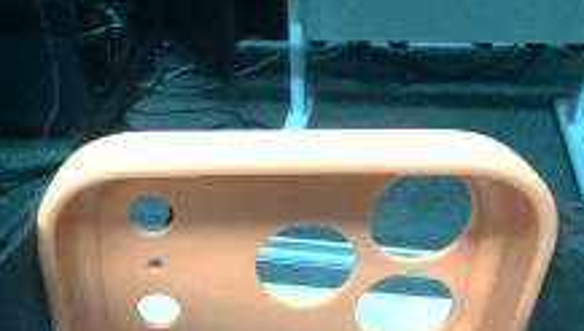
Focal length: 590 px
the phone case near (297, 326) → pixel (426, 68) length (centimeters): 198.2
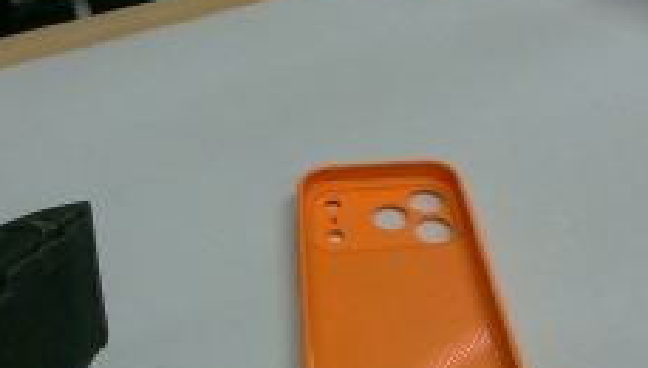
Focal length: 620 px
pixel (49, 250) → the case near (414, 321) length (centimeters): 17.7
